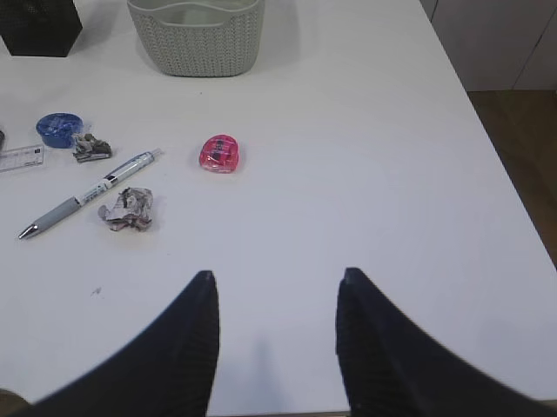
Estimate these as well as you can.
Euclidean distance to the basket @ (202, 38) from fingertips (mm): 411
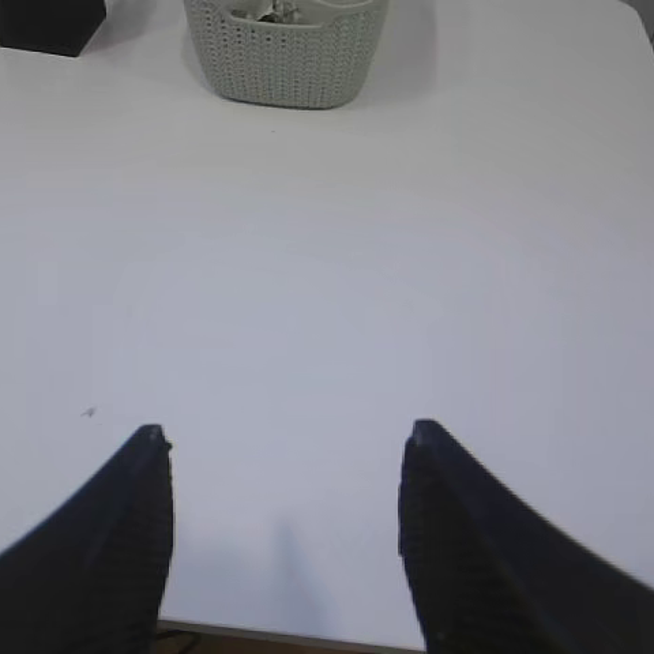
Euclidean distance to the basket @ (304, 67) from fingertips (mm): 421
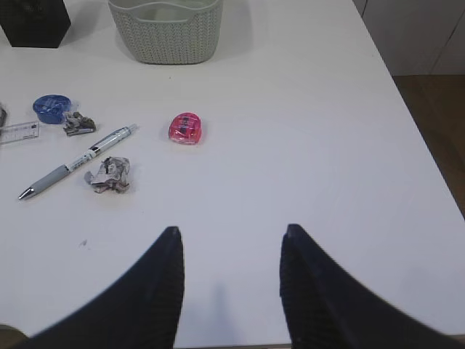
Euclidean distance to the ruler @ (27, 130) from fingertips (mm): 396
